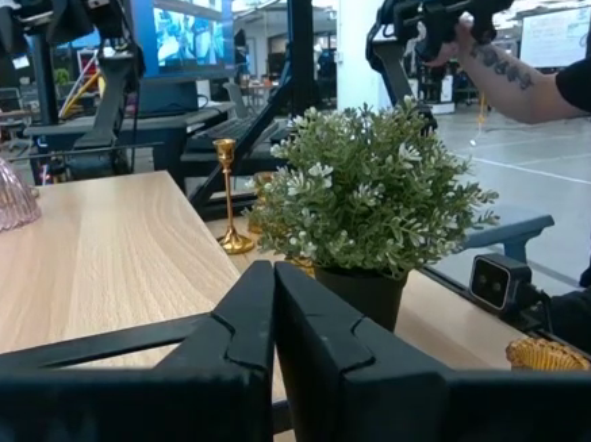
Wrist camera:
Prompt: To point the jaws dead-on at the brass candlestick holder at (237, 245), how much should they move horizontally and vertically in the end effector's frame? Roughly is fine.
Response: 1 centimeter left, 18 centimeters down.

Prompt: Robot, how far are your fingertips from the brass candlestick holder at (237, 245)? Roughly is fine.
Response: Approx. 43 centimeters.

